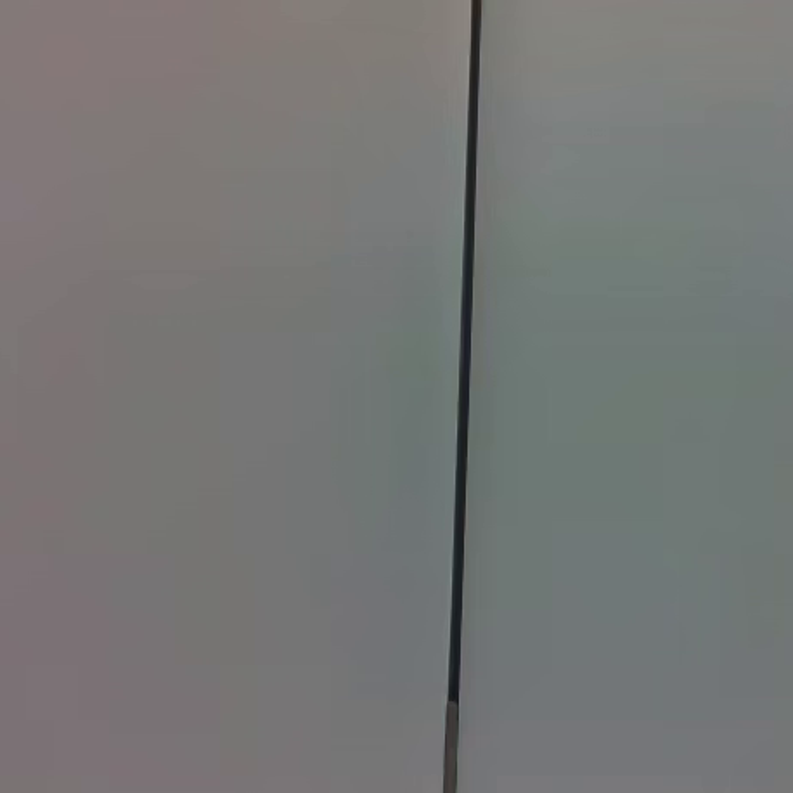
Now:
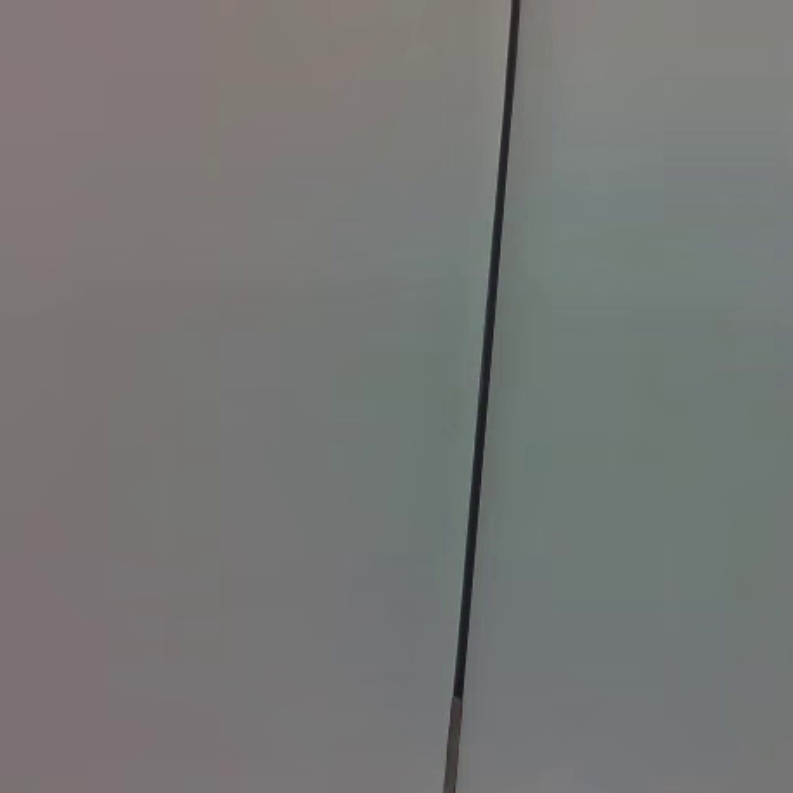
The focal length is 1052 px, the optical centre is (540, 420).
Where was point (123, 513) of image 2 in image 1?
[58, 511]
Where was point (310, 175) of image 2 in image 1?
[253, 116]
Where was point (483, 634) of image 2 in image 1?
[478, 626]
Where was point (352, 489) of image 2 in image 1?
[320, 470]
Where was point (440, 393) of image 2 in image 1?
[415, 358]
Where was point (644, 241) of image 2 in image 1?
[637, 175]
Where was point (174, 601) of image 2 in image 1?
[122, 608]
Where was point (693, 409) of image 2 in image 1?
[700, 362]
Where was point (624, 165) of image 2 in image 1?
[609, 90]
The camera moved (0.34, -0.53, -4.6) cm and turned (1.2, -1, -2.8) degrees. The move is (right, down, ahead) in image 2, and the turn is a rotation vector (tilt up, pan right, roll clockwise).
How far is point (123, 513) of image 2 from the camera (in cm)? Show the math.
Match in image 1: (58, 511)
Lens distortion: small
Corrected for the turn = (58, 511) rotated by (-1.2, 1, 2.8) degrees = (75, 509)
Shift in x = 75 - 123 = -48 px
Pixels from centre = 75 - 540 = -465 px
Depth = (focal length · move right - pixels from centre · move ahead) / shift = (1052 · 0.34 - (-465) · (-4.6)) / (-48) = (357.68 - 2139) / (-48) = -1781.32 / (-48) = 37.1 cm
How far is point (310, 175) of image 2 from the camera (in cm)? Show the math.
Match in image 1: (253, 116)
Lens distortion: small
Corrected for the turn = (253, 116) rotated by (-1.2, 1, 2.8) degrees = (289, 128)
Shift in y = 128 - 175 = -47 px
Pixels from centre = 128 - 420 = -292 px
Depth = (focal length · move down - pixels from centre · move ahead) / shift = (1052 · (-0.53) - (-292) · (-4.6)) / (-47) = (-557.56 - 1343.2) / (-47) = -1900.76 / (-47) = 40.4 cm
